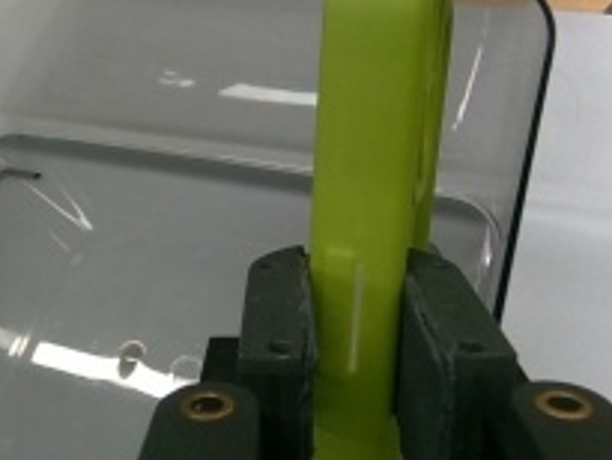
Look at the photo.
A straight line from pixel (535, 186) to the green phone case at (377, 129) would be 6.3 in long.
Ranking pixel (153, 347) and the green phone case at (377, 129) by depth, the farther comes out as pixel (153, 347).
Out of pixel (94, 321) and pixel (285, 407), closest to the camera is pixel (285, 407).
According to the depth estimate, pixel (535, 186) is 8.8 in from the camera.
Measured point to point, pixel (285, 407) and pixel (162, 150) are 8.1 in apart.
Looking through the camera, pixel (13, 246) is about 10.0 in away.
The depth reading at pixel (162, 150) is 10.3 in.
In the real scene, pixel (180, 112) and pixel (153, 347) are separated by 3.9 in, point to point.
